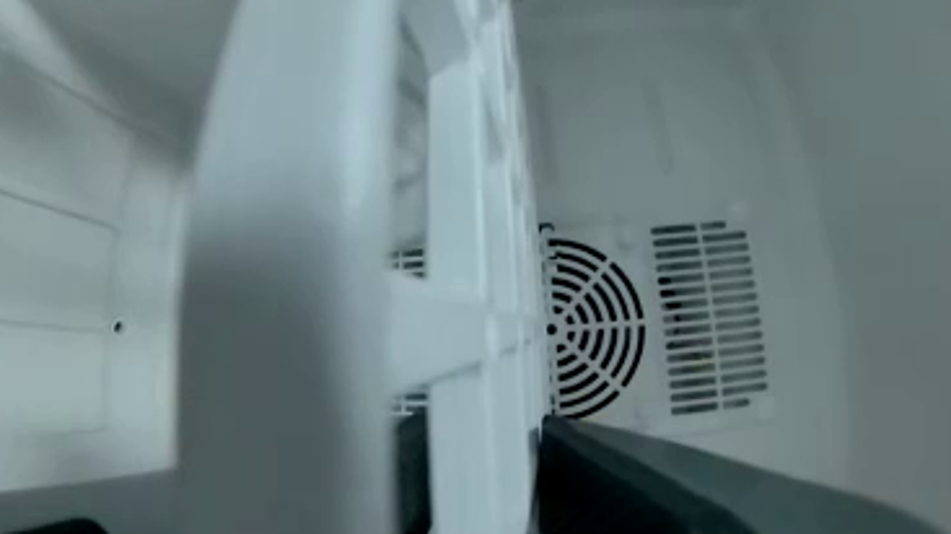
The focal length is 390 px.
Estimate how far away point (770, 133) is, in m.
0.17
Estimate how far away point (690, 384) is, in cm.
15.3
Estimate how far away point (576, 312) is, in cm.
16.2
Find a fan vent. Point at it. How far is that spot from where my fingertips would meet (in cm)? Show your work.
Where the fingertips would meet: at (466, 419), depth ≈ 10.7 cm
Fan vent: at (592, 314), depth ≈ 16.1 cm
Forward = object depth - fingertip depth = 16.1 - 10.7 = 5.4 cm
Right of the fingertips ≈ 5.0 cm
Down from the fingertips ≈ -1.9 cm
Distance = √(forward² + right² + down²) = √(5.4² + 5.0² + (-1.9)²) = 7.6 cm
